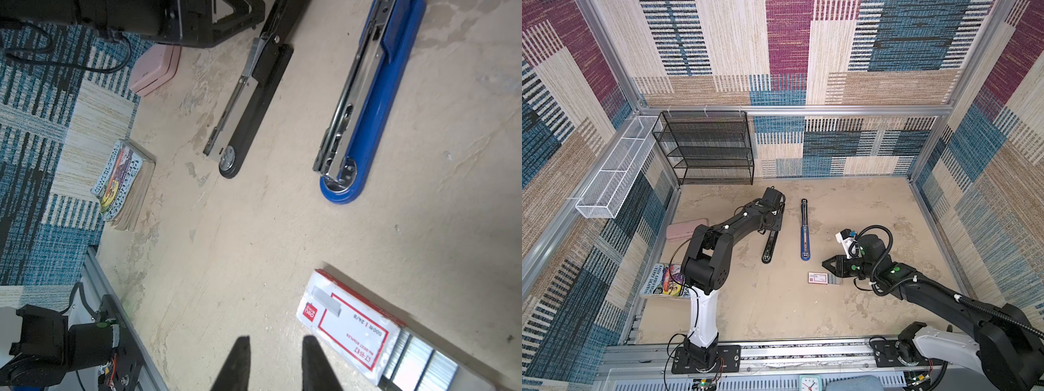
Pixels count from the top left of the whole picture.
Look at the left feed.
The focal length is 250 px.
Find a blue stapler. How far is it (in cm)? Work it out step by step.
Location: (367, 100)
Edge pixels: (343, 86), (392, 104)
Size in the image = sqrt((392 - 343)^2 + (104 - 86)^2) = 52 px
Physical size ≈ 4.0 cm
Depth = focal length * physical size / size in the image = 250 * 4.0 / 52 = 19.2 cm
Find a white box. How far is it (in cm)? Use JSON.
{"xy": [347, 329], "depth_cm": 17.0}
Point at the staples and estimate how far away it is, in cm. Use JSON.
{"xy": [421, 372], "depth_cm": 14.5}
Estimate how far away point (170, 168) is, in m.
0.415
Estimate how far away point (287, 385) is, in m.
0.205
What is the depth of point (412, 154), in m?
0.174
